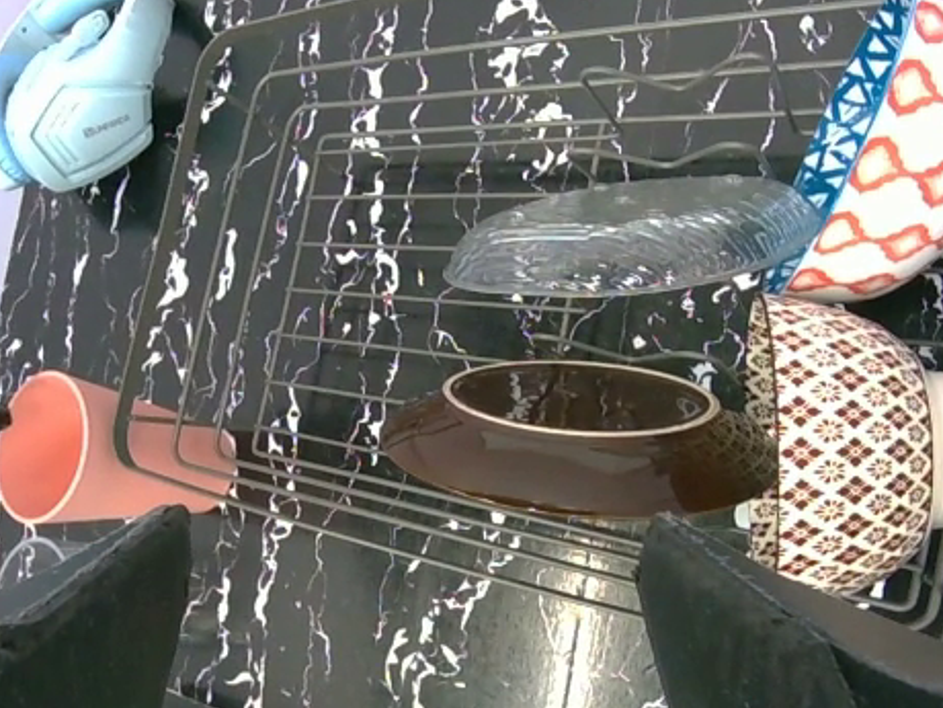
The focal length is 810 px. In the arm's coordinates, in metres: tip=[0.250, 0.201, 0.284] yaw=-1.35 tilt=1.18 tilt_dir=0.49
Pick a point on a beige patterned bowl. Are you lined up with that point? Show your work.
Beige patterned bowl: pixel (870, 427)
Where the gripper would land if it went straight down: (735, 573)
Gap right in the picture ≈ 0.070 m
Gap up in the picture ≈ 0.038 m
Picture right, in the arm's axes = (cos(yaw), sin(yaw)) = (cos(-1.35), sin(-1.35)) = (0.219, -0.976)
Picture up, in the arm's axes = (-sin(yaw), cos(yaw)) = (0.976, 0.219)
Move = gap right × picture right + gap up × picture up = 0.070 × (0.219, -0.976) + 0.038 × (0.976, 0.219) = (0.052, -0.060) m
Target = tip + move = (0.250, 0.201) + (0.052, -0.060) = (0.302, 0.141) m
Length of the move = √(0.052² + (-0.060)²) = 0.079 m
Lined up (within 0.02 m)? 0.079 ≥ 0.02, so no
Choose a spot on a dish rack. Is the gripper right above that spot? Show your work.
Dish rack: pixel (347, 144)
Where the gripper would land if it went straight down: (735, 573)
Gap right in the picture ≈ -0.216 m
Gap up in the picture ≈ 0.288 m
Picture right, in the arm's axes = (cos(yaw), sin(yaw)) = (cos(-1.35), sin(-1.35)) = (0.219, -0.976)
Picture up, in the arm's axes = (-sin(yaw), cos(yaw)) = (0.976, 0.219)
Move = gap right × picture right + gap up × picture up = -0.216 × (0.219, -0.976) + 0.288 × (0.976, 0.219) = (0.234, 0.274) m
Target = tip + move = (0.250, 0.201) + (0.234, 0.274) = (0.484, 0.475) m
Length of the move = √(0.234² + 0.274²) = 0.360 m
Lined up (within 0.02 m)? 0.360 ≥ 0.02, so no
